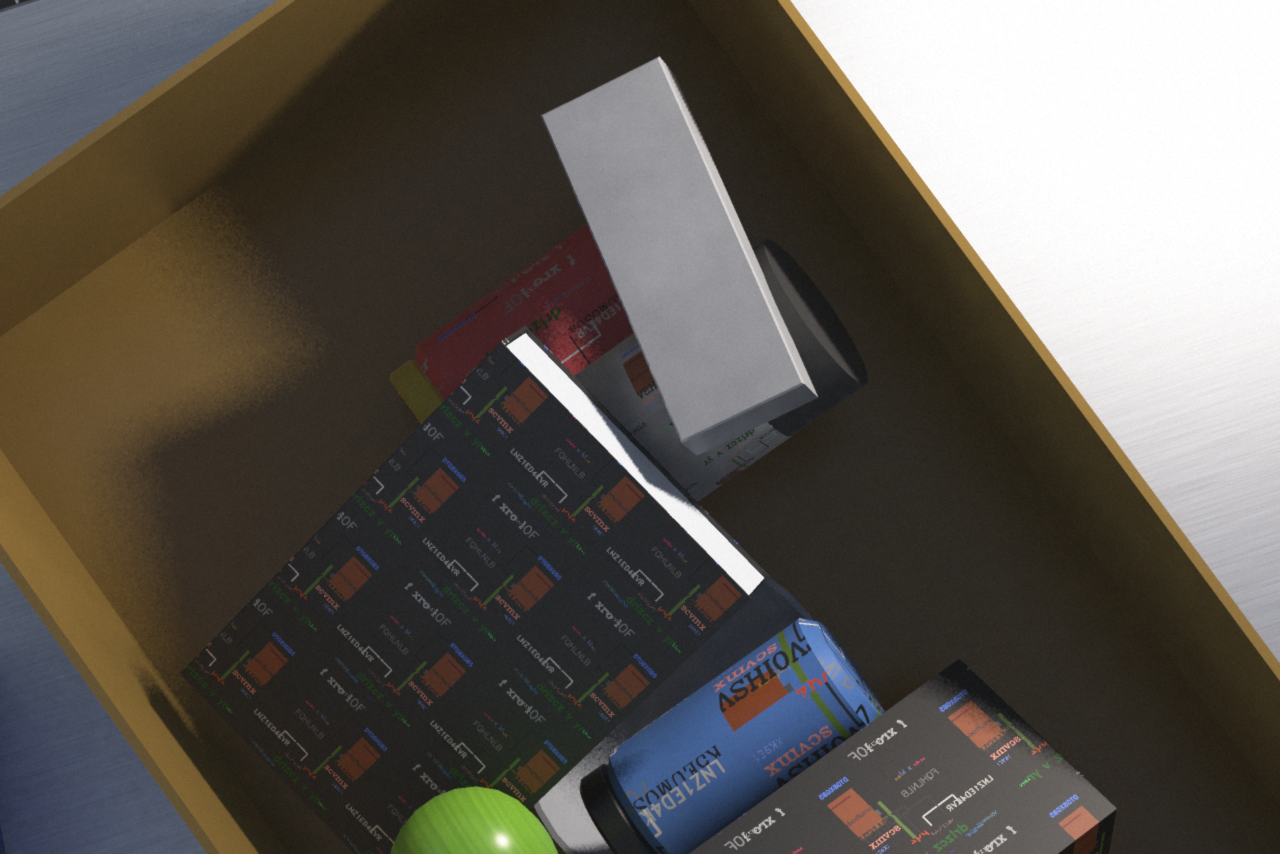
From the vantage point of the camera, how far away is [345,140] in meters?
1.633

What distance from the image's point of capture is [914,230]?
1.484 meters

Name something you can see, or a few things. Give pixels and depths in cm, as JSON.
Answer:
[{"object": "book", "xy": [475, 606], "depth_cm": 144.3}, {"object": "jar", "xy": [730, 744], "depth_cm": 147.9}]

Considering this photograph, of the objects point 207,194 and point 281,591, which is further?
point 207,194

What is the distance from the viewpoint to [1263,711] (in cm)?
147.8

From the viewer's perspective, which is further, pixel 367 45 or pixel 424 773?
pixel 367 45

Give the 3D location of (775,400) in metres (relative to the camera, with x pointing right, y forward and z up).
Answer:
(0.056, 1.407, 0.011)

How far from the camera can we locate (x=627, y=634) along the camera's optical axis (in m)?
1.427

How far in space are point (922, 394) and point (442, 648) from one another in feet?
0.978

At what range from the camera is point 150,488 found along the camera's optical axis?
161.8 cm

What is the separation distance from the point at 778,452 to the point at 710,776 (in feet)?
0.659

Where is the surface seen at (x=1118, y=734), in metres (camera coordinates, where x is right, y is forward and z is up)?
(0.226, 1.609, -0.145)

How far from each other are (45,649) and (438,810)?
286 mm

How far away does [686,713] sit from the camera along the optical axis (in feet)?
4.904

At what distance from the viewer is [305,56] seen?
4.981ft

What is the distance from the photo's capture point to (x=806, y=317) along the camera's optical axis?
56.83 inches

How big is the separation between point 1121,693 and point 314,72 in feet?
1.563
